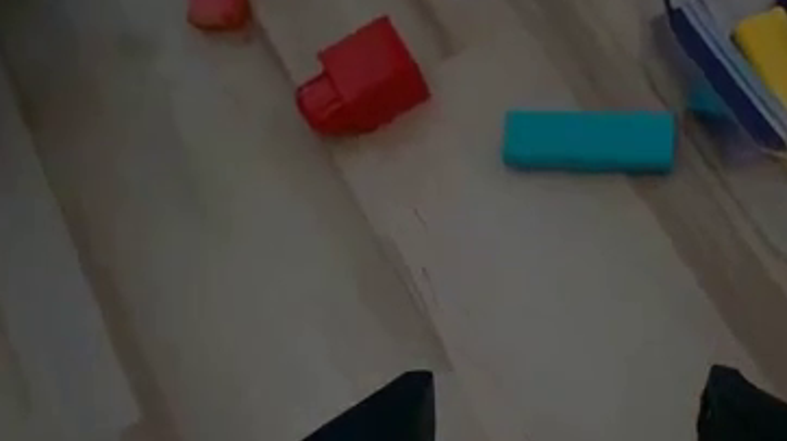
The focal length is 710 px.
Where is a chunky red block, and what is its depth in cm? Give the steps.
Position in the image: (368, 90)
Edge pixels: (304, 118), (410, 53)
Span in the image = sqrt((410 - 304)^2 + (118 - 53)^2) = 124 px
Actual span ≈ 5.7 cm
Distance from the camera = focal length * actual span / span in the image = 710 * 5.7 / 124 = 32.6 cm
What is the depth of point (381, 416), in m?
0.087
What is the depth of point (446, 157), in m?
0.338
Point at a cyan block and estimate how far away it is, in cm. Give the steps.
Position in the image: (575, 142)
Edge pixels: (505, 139), (675, 143)
Span in the image = sqrt((675 - 505)^2 + (143 - 139)^2) = 170 px
Actual span ≈ 7.5 cm
Distance from the camera = focal length * actual span / span in the image = 710 * 7.5 / 170 = 31.3 cm
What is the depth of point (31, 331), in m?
0.348
